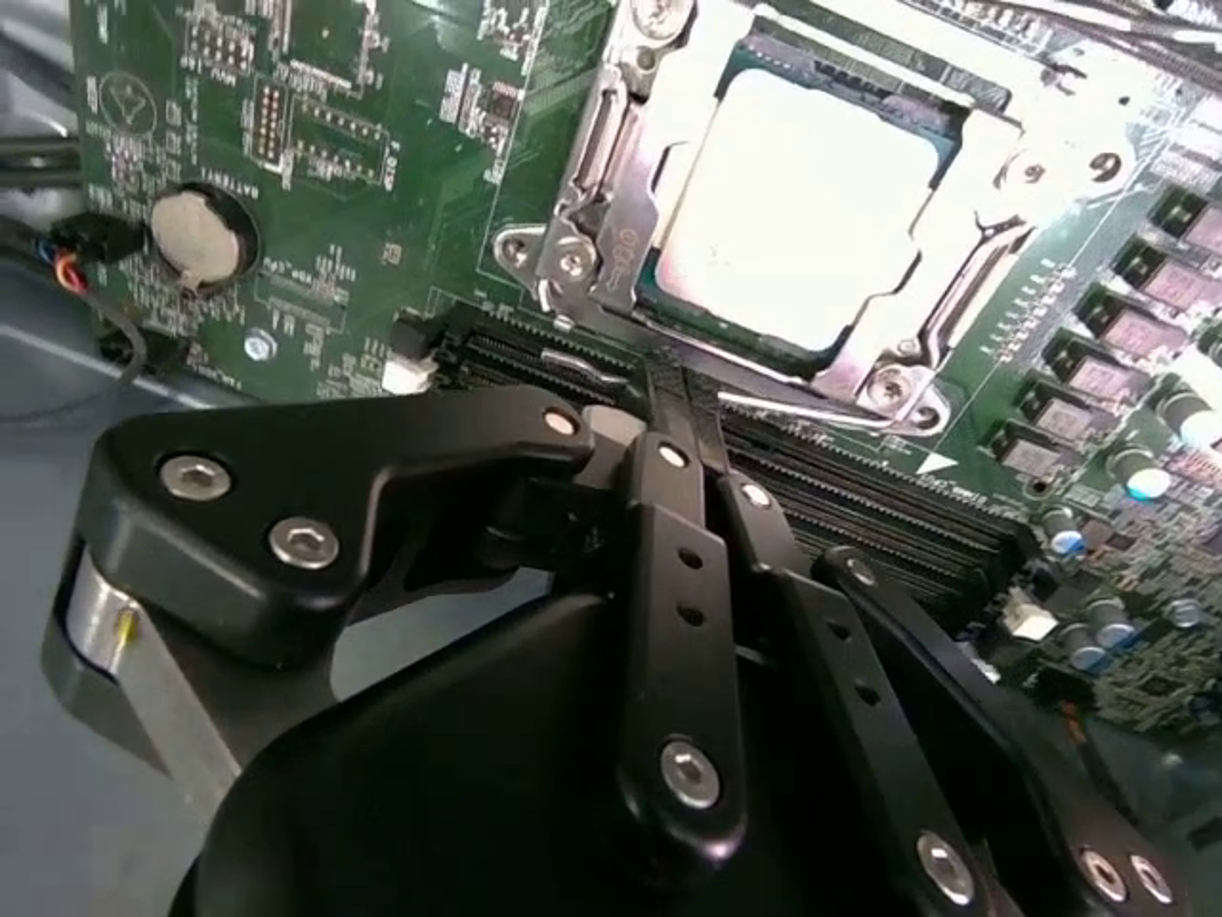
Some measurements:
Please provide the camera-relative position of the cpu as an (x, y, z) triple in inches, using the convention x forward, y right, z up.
(5.3, 1.4, 1.8)
